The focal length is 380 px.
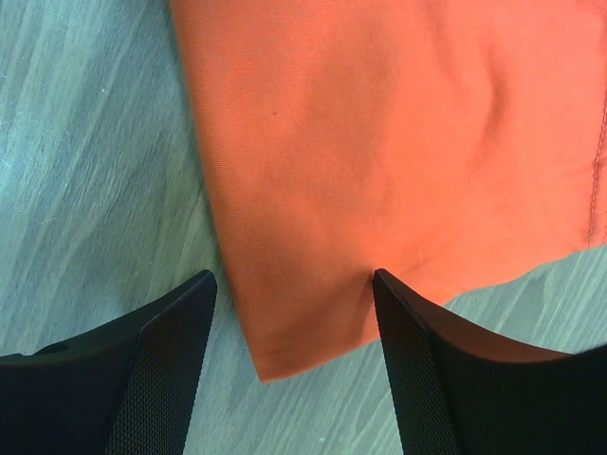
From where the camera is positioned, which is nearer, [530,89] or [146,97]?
[146,97]

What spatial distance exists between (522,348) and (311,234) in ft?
0.33

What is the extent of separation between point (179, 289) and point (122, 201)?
0.04 metres

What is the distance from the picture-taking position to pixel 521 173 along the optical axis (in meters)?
0.19

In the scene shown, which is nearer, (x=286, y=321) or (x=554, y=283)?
(x=286, y=321)

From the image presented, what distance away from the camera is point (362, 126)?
6.26 inches

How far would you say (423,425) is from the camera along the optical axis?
87 millimetres

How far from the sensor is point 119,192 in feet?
0.45

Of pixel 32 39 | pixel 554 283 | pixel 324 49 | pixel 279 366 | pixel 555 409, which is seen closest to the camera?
pixel 555 409

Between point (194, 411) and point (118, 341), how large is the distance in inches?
4.15

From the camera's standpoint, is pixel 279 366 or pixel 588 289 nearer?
pixel 279 366

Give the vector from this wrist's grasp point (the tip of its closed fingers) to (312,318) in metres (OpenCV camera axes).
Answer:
(0.008, 0.021, 0.019)

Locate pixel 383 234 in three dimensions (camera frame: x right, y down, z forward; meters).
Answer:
(0.036, 0.002, 0.175)

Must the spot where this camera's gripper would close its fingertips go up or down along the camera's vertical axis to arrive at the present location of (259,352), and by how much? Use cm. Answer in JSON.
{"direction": "down", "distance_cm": 3.4}

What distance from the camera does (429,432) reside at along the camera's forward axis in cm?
8.3

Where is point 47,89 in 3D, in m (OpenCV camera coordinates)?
(-0.085, -0.047, 0.122)

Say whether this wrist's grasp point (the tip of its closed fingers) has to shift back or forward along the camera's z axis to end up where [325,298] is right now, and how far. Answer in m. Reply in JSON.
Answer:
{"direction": "forward", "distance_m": 0.019}

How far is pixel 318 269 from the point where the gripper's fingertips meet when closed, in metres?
0.02

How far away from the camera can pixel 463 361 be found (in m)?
0.06

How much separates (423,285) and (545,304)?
0.09 metres

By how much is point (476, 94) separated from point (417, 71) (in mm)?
33

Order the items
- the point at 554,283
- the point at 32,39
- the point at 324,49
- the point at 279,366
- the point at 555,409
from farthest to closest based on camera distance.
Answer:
the point at 554,283 > the point at 279,366 > the point at 324,49 > the point at 32,39 > the point at 555,409

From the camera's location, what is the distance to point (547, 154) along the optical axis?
0.638ft

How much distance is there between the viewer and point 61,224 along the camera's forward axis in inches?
5.24

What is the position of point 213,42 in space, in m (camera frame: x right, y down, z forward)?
(-0.033, -0.068, 0.134)

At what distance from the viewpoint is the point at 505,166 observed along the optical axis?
188mm

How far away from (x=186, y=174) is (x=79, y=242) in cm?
4.6
